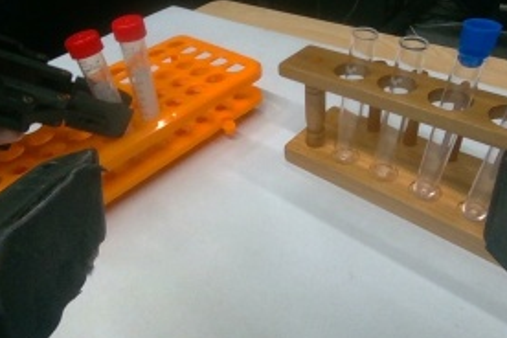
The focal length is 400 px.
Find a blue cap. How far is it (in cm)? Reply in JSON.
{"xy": [482, 28], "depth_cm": 18.5}
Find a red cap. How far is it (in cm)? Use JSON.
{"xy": [127, 24], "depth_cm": 25.3}
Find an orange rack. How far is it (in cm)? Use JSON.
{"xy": [206, 76], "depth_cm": 34.0}
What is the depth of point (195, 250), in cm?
25.8
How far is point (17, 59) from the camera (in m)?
0.256
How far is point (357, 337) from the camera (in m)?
0.204
